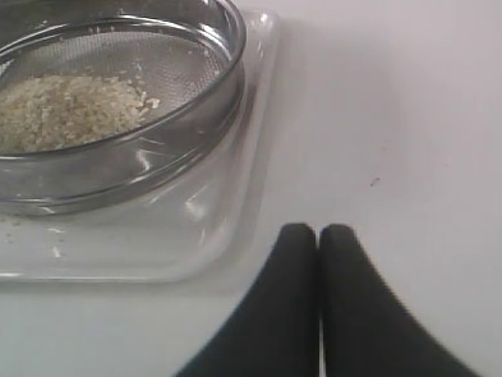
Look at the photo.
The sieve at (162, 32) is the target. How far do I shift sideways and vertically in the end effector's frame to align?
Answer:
left: 0.106 meters; down: 0.041 meters
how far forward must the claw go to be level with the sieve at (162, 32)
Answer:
about 0.362 meters
